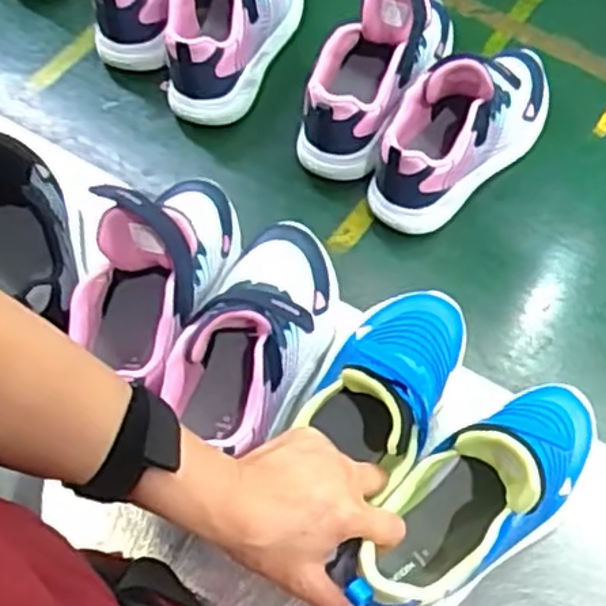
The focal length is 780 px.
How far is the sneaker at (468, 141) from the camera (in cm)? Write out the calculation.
Edge pixels: (368, 207), (539, 57)
Physical size across the view ~ 20.3 cm
Size in the image = sqrt((539 - 368)**2 + (207 - 57)**2) = 227 px
Depth = focal length * physical size / size in the image = 780 * 20.3 / 227 = 69.8 cm
